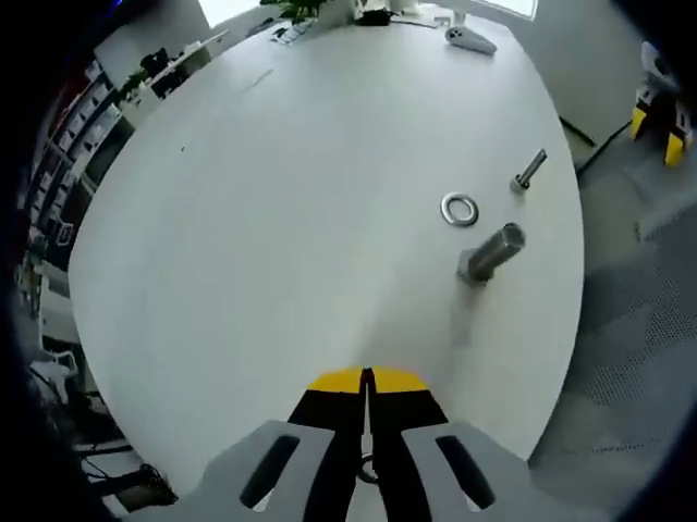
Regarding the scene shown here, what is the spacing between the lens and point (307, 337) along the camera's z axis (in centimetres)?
17.2

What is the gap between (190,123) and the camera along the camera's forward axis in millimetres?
305

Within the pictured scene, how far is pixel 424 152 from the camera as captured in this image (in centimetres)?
21.9

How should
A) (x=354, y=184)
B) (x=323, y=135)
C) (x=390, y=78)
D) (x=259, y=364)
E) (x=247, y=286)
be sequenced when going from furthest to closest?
(x=390, y=78) → (x=323, y=135) → (x=354, y=184) → (x=247, y=286) → (x=259, y=364)

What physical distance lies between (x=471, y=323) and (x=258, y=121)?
14.38 inches

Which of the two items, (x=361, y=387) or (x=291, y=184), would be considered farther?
(x=291, y=184)

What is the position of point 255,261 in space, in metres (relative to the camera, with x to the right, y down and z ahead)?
(-0.098, -0.003, 0.194)

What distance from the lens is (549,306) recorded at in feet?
0.53

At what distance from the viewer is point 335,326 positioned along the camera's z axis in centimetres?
17.3

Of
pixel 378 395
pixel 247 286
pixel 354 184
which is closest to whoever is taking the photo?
pixel 378 395

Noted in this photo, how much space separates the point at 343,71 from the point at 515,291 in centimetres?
42.2

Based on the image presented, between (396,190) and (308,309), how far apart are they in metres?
0.13

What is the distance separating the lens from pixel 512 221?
189mm

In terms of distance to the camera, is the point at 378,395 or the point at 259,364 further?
the point at 259,364

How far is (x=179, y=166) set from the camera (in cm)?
25.8

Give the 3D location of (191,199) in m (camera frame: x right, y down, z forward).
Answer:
(-0.222, -0.085, 0.229)

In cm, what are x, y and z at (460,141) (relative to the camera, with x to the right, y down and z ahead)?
(11.4, -14.4, 22.3)

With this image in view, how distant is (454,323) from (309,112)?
1.002 feet

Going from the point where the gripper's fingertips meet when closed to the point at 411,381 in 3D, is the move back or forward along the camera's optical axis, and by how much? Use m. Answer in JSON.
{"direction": "back", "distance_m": 0.036}

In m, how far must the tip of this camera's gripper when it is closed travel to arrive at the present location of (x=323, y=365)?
0.06

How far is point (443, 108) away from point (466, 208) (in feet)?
0.55

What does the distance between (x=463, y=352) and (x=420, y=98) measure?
319 mm

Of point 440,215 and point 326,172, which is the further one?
point 326,172

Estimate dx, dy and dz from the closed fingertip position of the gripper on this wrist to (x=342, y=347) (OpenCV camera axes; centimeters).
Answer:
(-1.3, 1.3, 4.4)

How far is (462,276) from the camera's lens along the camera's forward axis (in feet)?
0.58

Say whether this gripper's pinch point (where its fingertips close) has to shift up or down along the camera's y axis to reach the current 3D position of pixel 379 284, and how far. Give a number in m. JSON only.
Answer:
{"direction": "up", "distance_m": 0.035}

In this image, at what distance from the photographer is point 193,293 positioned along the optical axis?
19.0 centimetres
